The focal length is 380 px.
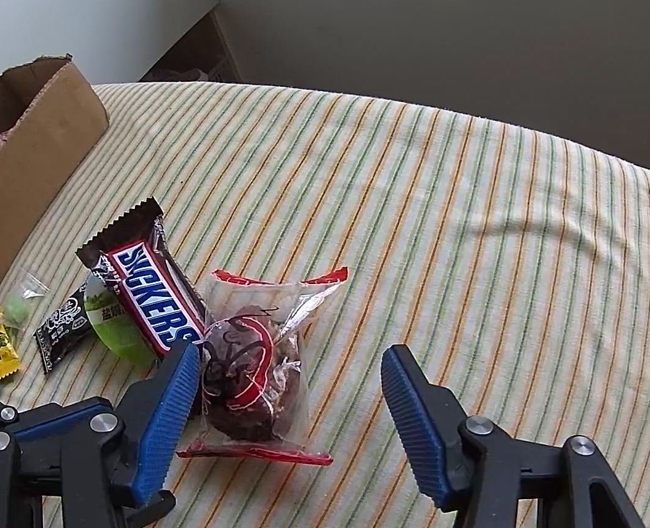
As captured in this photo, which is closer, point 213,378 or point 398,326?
point 213,378

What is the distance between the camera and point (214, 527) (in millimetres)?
115

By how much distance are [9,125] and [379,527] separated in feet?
1.394

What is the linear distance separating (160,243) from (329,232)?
0.237 ft

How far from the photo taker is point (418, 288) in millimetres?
150

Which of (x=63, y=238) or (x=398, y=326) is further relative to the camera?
(x=63, y=238)

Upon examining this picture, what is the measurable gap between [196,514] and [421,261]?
13.7 cm

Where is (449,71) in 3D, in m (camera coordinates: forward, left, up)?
(0.566, -0.221, 0.325)

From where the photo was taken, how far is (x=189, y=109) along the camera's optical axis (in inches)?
8.69

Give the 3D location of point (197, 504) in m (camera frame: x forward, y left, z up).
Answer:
(0.120, 0.047, -0.095)

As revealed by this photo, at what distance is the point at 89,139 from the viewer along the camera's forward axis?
21.9 cm

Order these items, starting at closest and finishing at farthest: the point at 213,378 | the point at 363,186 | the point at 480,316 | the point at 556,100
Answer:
the point at 213,378
the point at 480,316
the point at 363,186
the point at 556,100

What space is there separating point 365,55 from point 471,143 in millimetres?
527

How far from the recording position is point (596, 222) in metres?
0.148

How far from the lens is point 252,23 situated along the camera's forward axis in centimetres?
61.1

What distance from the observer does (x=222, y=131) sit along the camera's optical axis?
0.672 ft

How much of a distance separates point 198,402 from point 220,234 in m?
0.079

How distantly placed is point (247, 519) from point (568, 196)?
197 mm

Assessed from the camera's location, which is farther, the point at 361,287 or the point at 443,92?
the point at 443,92

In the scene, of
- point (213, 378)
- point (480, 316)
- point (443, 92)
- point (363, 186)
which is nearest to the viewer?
point (213, 378)

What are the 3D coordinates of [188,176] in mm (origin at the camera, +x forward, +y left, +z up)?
(194, 74, 48)

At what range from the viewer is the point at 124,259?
137 mm

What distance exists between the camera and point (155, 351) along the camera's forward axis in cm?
12.8
